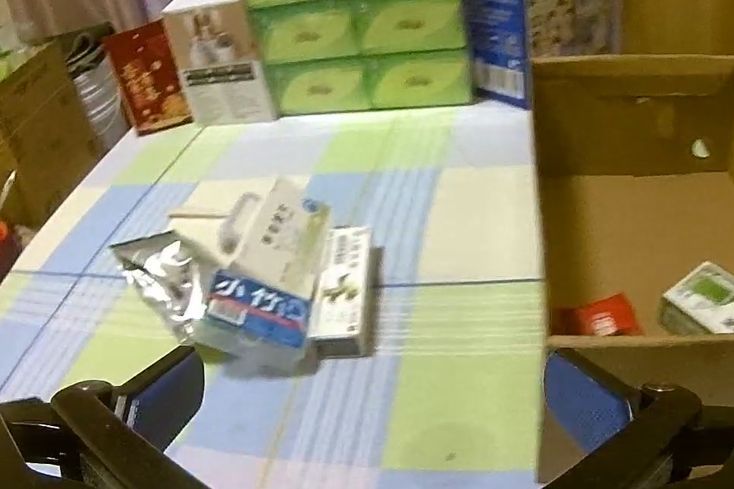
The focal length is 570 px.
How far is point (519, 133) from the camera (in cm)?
63.3
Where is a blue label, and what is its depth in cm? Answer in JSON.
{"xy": [260, 311], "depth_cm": 40.4}
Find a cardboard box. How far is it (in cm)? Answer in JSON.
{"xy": [635, 208], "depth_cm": 48.8}
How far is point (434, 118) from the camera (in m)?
0.691
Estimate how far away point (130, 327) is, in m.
0.482
